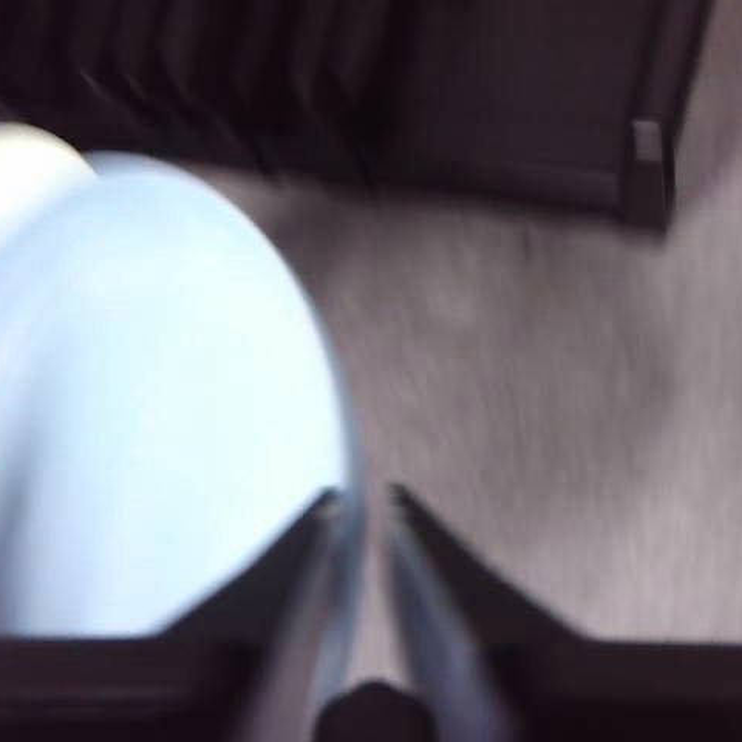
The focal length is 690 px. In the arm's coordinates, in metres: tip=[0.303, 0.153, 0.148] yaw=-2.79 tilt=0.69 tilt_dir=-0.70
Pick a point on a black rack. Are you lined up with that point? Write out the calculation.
Black rack: at (476, 93)
Where the gripper would land if lowered vertically: (504, 513)
Offset right in the image ≈ -0.002 m
Offset up in the image ≈ 0.166 m
Image right, in the arm's axes = (cos(yaw), sin(yaw)) = (cos(-2.79), sin(-2.79)) = (-0.939, -0.344)
Image up, in the arm's axes = (-sin(yaw), cos(yaw)) = (0.344, -0.939)
Move = offset right · image right + offset up · image up = -0.002 · (-0.939, -0.344) + 0.166 · (0.344, -0.939) = (0.059, -0.155) m
Target = tip + move = (0.303, 0.153) + (0.059, -0.155) = (0.362, -0.002) m
Distance to move = √(0.059² + (-0.155)²) = 0.166 m
Lined up (within 0.02 m)? 0.166 ≥ 0.02, so no
